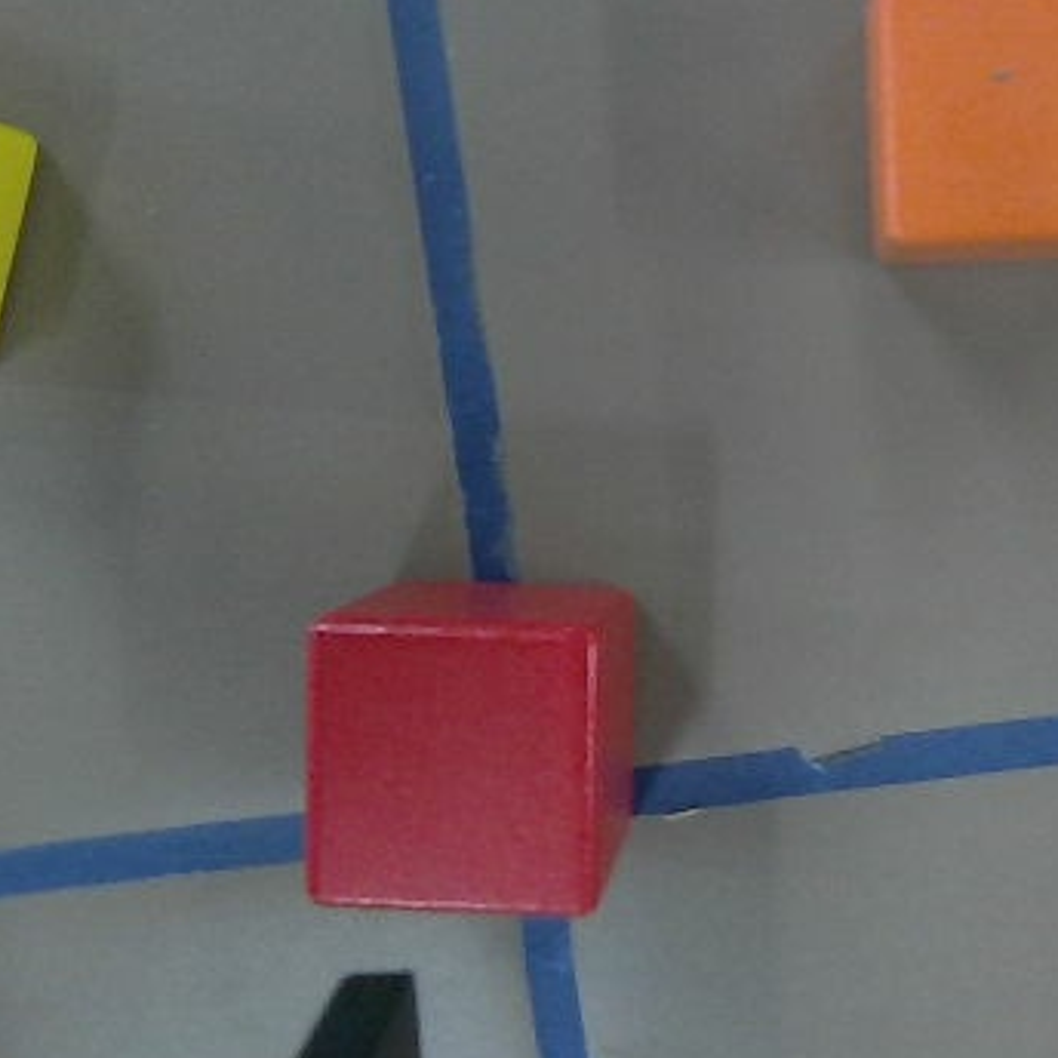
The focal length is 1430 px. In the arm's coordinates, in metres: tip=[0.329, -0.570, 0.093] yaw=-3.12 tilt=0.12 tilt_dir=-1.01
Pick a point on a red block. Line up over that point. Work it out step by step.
Red block: at (469, 702)
Spot straight below the gripper: (840, 797)
Offset right in the image ≈ -0.053 m
Offset up in the image ≈ 0.025 m
Image right, in the arm's axes = (cos(yaw), sin(yaw)) = (cos(-3.12), sin(-3.12)) = (-1.000, -0.022)
Image up, in the arm's axes = (-sin(yaw), cos(yaw)) = (0.022, -1.000)
Move = offset right × image right + offset up × image up = -0.053 × (-1.000, -0.022) + 0.025 × (0.022, -1.000) = (0.054, -0.024) m
New position = tip + move = (0.329, -0.570) + (0.054, -0.024) = (0.383, -0.594) m
Length of the move = √(0.054² + (-0.024)²) = 0.059 m
Lined up before the move (within 0.02 m)? 0.059 ≥ 0.02, so no
